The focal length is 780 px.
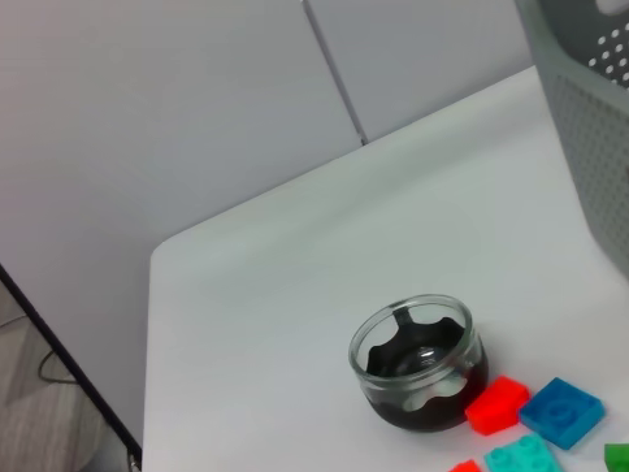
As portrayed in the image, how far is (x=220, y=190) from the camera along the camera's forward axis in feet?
2.681

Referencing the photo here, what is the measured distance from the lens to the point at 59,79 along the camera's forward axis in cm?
74.4

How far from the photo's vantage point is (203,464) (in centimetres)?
51.0

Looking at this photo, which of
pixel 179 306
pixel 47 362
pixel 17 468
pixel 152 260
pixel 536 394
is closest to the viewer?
pixel 536 394

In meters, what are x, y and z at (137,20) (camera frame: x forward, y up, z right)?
(0.730, 0.199, -0.163)

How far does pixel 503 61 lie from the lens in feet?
2.652

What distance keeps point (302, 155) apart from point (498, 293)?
1.116 ft

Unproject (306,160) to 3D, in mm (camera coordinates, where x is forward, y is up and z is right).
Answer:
(819, 79, -9)

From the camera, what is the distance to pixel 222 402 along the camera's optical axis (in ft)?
1.821

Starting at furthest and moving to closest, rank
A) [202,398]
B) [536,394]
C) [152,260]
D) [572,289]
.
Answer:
[152,260]
[202,398]
[572,289]
[536,394]

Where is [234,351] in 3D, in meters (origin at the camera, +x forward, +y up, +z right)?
(0.602, -0.088, -0.061)

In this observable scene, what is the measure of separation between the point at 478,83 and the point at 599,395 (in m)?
0.461

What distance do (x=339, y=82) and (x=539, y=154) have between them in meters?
0.230

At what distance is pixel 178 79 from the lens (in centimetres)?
76.0

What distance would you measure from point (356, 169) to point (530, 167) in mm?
189

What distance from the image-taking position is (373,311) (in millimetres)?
571

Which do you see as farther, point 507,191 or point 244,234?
point 244,234

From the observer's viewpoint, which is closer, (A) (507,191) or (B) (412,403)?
(B) (412,403)

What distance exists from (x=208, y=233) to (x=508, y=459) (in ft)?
1.499

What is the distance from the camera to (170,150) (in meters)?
0.790

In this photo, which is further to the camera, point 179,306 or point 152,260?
point 152,260

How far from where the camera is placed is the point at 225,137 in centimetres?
79.3

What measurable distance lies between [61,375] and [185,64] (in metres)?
1.617
